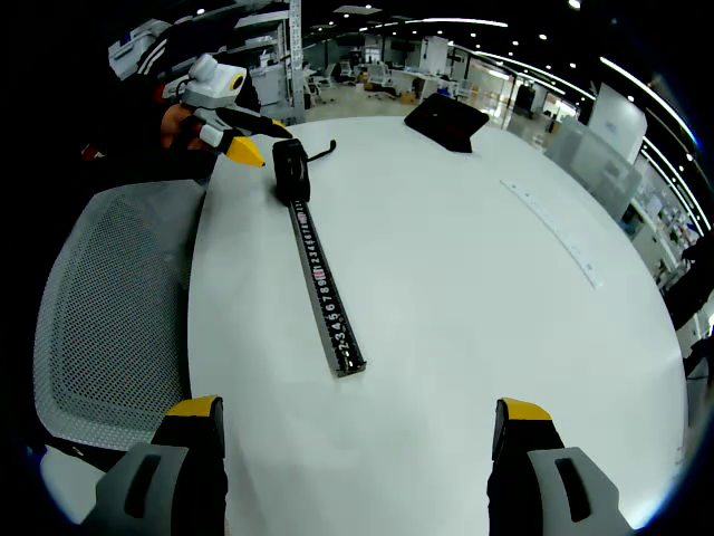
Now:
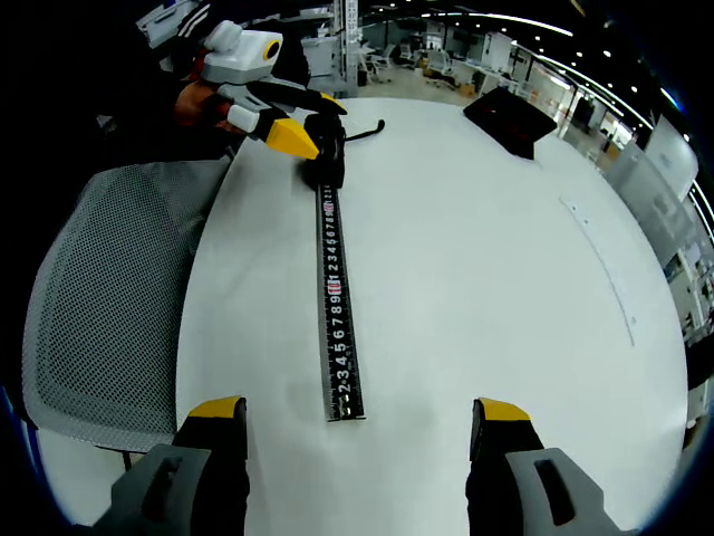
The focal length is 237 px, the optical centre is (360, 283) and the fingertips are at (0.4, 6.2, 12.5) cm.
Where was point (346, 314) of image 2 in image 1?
[340, 309]
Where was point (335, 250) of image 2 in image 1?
[316, 254]
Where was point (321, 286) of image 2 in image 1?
[312, 289]
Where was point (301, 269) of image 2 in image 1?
[288, 276]
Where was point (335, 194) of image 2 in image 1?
[305, 207]
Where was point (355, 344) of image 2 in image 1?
[354, 337]
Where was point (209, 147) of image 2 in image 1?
[190, 165]
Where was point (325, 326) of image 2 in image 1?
[323, 323]
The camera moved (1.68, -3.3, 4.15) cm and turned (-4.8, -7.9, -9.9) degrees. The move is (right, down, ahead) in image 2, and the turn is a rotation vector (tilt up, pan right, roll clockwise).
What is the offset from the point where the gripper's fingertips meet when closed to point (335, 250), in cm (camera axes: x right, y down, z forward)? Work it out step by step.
Same point in image 1: (316, 254)
Lens distortion: small
Corrected for the turn = (316, 254) rotated by (4.8, 7.9, 9.9) degrees = (356, 230)
Parallax in x = 356 - 335 = 21 px
Pixels from centre = 356 - 360 = -4 px
Depth = (focal length × move right - pixels from centre × move ahead) / parallax = (237 × 1.68 - (-4) × 4.15) / 21 = (398.16 - (-16.6)) / 21 = 414.76 / 21 = 19.8 cm
Right of the camera = (x - centre x) × depth / focal length = (335 - 360) × 19.8 / 237 = -2.1 cm
Down from the camera = (y - centre y) × depth / focal length = (250 - 283) × 19.8 / 237 = -2.8 cm
Offset = (right, down, depth) - fingertips = (-2.1, -2.8, 19.8) - (0.4, 6.2, 12.5) = (-2.5, -9.0, 7.3) cm
Between the fingers? no
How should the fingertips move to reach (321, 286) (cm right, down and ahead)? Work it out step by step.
Same point in image 1: (312, 289)
Lens distortion: small
Corrected for the turn = (312, 289) rotated by (4.8, 7.9, 9.9) degrees = (346, 264)
Parallax in x = 346 - 321 = 25 px
Pixels from centre = 346 - 360 = -14 px
Depth = (focal length × move right - pixels from centre × move ahead) / parallax = (237 × 1.68 - (-14) × 4.15) / 25 = (398.16 - (-58.1)) / 25 = 456.26 / 25 = 18.3 cm
Right of the camera = (x - centre x) × depth / focal length = (321 - 360) × 18.3 / 237 = -3.0 cm
Down from the camera = (y - centre y) × depth / focal length = (286 - 283) × 18.3 / 237 = 0.2 cm
Offset = (right, down, depth) - fingertips = (-3.0, 0.2, 18.3) - (0.4, 6.2, 12.5) = (-3.4, -6.0, 5.8) cm
Between the fingers? no
